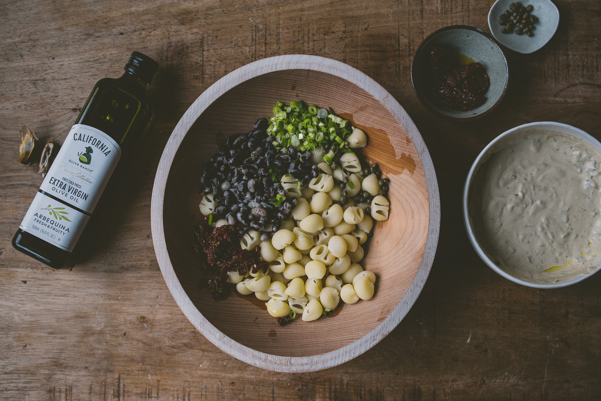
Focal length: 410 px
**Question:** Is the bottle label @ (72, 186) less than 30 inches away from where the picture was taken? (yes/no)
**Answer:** yes

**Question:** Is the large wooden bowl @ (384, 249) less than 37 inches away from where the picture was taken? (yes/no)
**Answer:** yes

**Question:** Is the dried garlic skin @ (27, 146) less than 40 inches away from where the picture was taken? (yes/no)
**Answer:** yes

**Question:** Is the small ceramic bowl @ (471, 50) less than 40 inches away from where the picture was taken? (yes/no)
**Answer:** yes

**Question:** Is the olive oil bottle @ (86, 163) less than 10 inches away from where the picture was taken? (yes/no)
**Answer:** no

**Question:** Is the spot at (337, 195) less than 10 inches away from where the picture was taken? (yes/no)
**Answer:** no

